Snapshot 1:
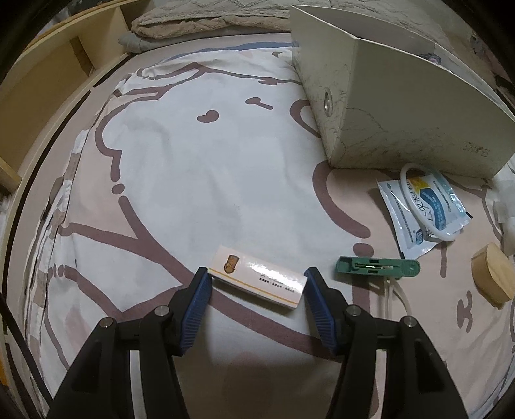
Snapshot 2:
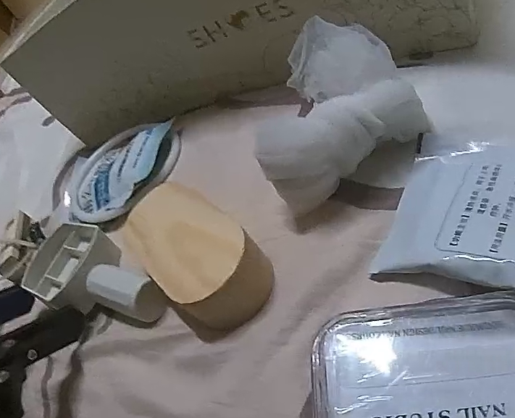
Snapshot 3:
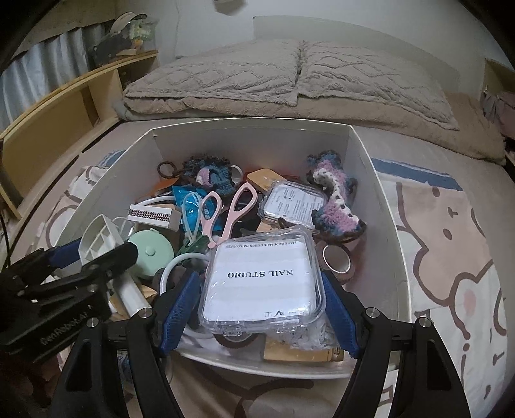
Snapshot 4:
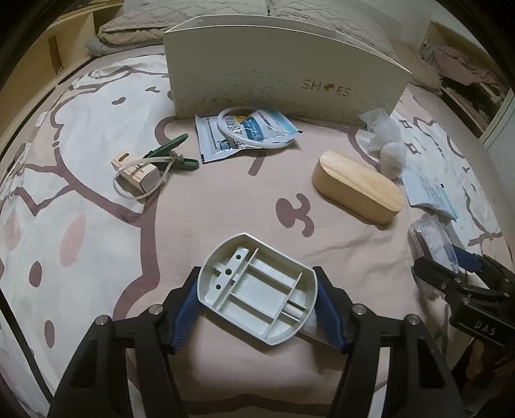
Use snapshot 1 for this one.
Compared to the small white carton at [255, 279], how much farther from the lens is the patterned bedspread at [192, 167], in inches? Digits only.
2.4

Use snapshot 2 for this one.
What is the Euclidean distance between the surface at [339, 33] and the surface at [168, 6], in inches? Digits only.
4.5

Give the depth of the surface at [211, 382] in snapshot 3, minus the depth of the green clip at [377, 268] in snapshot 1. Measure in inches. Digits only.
1.6

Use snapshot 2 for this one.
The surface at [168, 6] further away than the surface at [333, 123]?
Yes

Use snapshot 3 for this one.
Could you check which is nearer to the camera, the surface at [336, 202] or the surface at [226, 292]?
surface at [226, 292]

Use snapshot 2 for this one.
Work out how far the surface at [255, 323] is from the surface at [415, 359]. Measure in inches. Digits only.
2.4

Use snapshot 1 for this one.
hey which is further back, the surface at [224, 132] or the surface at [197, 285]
surface at [224, 132]

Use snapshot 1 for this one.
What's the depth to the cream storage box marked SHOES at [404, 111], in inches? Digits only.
3.9

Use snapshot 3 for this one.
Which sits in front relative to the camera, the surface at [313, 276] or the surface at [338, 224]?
surface at [313, 276]

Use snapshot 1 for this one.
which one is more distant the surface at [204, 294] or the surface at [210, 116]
surface at [210, 116]

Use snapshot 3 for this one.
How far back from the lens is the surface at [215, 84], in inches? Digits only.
22.0

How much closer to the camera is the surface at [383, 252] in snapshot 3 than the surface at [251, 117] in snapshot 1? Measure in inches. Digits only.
3.2

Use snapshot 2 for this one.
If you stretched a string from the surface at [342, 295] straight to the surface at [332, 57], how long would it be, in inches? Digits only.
3.9

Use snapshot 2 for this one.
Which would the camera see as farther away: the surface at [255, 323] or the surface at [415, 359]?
surface at [255, 323]

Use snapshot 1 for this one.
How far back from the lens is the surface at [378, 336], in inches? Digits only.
2.3

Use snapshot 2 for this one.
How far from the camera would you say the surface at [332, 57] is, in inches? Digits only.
7.1

